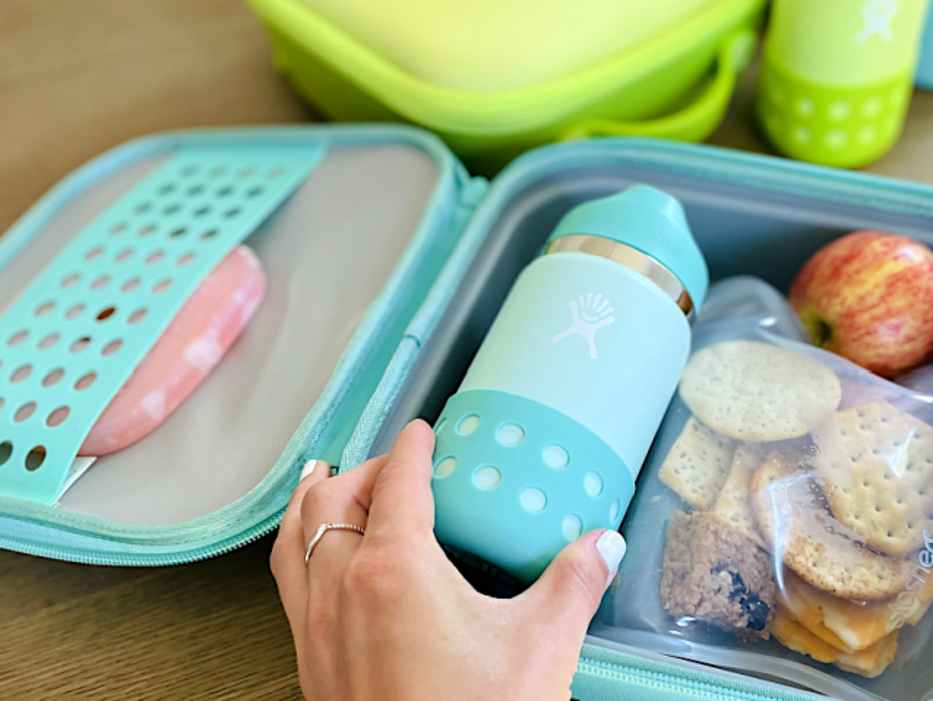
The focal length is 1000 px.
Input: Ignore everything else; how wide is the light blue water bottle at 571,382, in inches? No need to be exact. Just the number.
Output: 3
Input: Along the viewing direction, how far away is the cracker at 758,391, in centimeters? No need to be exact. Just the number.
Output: 43
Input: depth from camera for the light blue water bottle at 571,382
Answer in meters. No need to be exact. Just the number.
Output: 0.38
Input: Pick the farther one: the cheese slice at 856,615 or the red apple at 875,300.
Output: red apple
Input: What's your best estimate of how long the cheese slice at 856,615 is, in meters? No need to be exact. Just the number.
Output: 0.06
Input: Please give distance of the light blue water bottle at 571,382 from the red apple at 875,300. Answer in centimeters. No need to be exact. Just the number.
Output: 15
